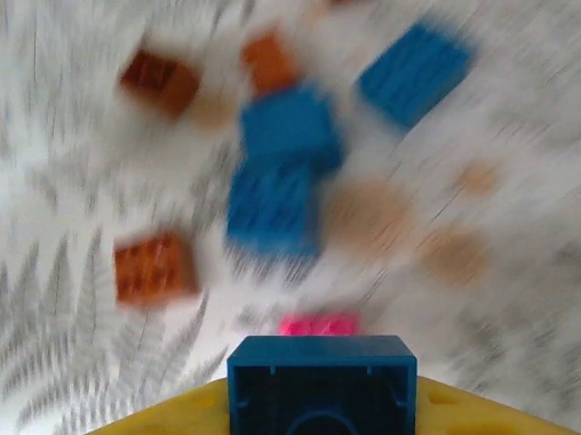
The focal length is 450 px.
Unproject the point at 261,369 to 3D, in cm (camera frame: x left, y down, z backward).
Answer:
(0.5, 2.6, -7.5)

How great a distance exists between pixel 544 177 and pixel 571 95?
0.144 feet

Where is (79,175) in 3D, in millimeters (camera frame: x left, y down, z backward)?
(117, -23, -254)

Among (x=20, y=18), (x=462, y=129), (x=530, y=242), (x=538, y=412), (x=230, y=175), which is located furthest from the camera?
(x=20, y=18)

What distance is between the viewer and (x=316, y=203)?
0.215m

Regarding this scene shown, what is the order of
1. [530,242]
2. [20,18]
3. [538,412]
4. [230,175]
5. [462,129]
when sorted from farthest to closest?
[20,18], [230,175], [462,129], [530,242], [538,412]

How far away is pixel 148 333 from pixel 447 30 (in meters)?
0.201

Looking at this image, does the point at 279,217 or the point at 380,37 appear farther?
the point at 380,37

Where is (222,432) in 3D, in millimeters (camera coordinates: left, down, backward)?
(11, 33, -69)

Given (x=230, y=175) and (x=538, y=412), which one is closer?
(x=538, y=412)

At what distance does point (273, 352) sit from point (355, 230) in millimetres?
134

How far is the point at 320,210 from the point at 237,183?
4.7 cm

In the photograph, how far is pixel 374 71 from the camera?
208 millimetres

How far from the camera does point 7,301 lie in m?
0.239

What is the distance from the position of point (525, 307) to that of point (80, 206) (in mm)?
226

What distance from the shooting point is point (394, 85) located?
0.203 meters

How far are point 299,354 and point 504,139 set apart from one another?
0.172 meters

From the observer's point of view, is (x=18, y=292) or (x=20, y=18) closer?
(x=18, y=292)

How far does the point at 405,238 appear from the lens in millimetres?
200

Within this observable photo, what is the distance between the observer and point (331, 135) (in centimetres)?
19.1

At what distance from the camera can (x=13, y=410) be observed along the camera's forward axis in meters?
0.219

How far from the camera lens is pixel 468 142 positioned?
20.7 centimetres

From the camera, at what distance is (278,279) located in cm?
20.8
